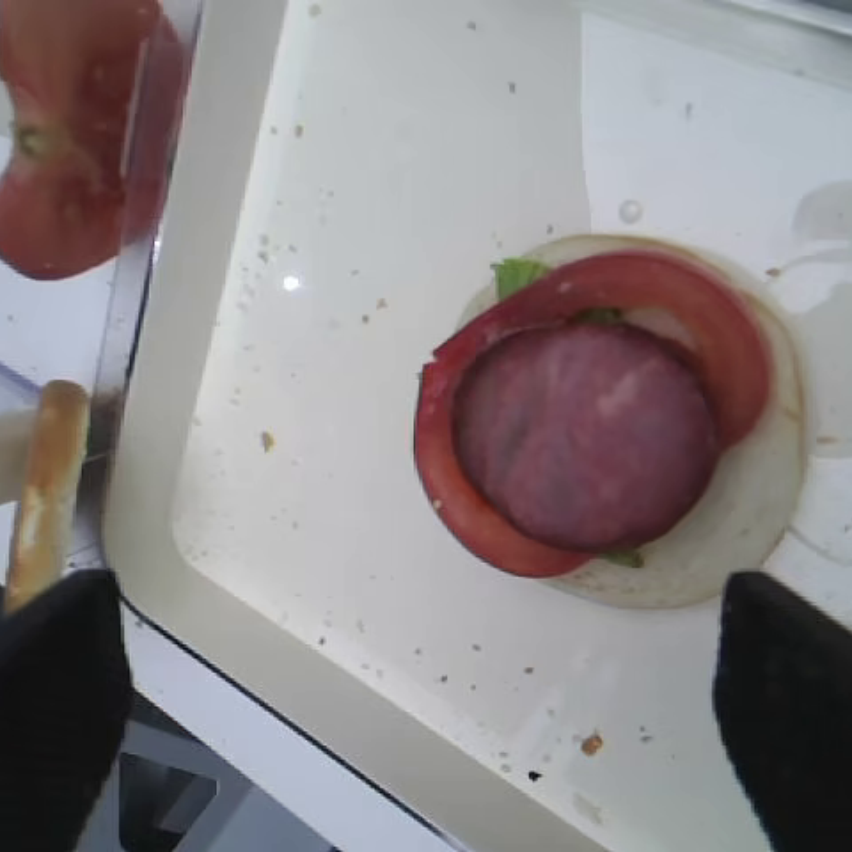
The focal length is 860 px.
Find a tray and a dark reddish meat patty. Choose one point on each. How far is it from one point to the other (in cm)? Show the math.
Tray: pixel (428, 141), depth ≈ 23.9 cm
Dark reddish meat patty: pixel (586, 439), depth ≈ 19.6 cm
Offset across the image ≈ 8.8 cm
Depth offset = 23.9 - 19.6 = 4.3 cm
Distance = √(offset across the image² + depth offset²) = √(8.8² + 4.3²) = 9.8 cm
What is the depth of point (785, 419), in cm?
19.7
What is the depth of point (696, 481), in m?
0.19
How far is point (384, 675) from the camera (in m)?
0.28
